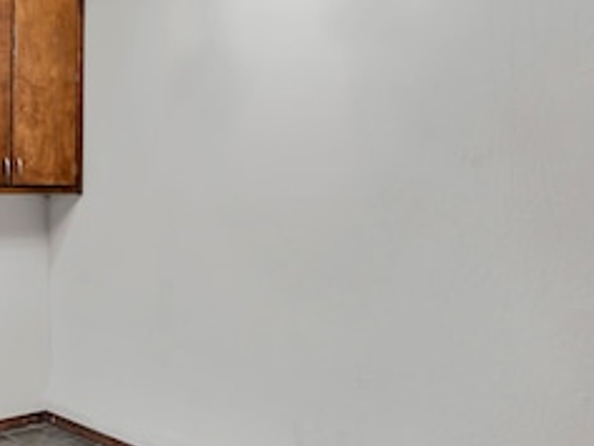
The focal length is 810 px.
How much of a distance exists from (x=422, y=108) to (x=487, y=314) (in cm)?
69

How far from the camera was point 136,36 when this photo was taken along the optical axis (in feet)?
12.0

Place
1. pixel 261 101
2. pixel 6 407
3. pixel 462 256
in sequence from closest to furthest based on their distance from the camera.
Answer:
pixel 462 256 → pixel 261 101 → pixel 6 407

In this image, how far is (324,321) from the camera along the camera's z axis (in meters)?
3.00

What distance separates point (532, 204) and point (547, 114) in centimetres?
26

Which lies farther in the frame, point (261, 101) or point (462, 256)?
point (261, 101)

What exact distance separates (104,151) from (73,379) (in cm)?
118

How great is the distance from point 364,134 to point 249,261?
74cm

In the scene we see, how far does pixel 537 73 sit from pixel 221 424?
1.85 meters

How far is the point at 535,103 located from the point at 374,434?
122 centimetres

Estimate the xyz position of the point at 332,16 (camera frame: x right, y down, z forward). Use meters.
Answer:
(0.11, -0.75, 2.94)

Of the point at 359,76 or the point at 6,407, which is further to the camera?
the point at 6,407

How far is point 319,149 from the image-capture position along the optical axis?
3.00 meters

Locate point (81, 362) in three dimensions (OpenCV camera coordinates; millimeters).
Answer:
(-1098, 704, 3988)

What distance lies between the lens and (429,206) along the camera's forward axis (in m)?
2.71

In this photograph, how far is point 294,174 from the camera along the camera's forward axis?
10.1 feet

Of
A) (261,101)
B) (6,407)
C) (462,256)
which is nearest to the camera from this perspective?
(462,256)

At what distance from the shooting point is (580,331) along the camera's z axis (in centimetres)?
241

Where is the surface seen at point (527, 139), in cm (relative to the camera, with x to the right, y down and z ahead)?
(66, -25, 251)

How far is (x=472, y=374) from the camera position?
2630 mm

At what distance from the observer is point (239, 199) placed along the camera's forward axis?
327 cm

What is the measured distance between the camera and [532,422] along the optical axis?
8.22ft
